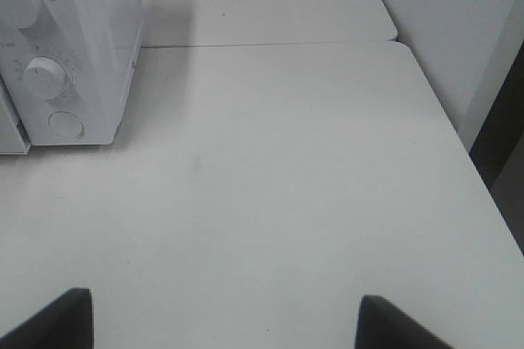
A grasp on the round white push button at (66, 124) requires a jaw opening of about 3.5 cm.
The boxy white microwave oven appears at a camera distance of 44.2 cm.
The distance from the camera to the round white push button at (66, 124) is 50.6 cm.
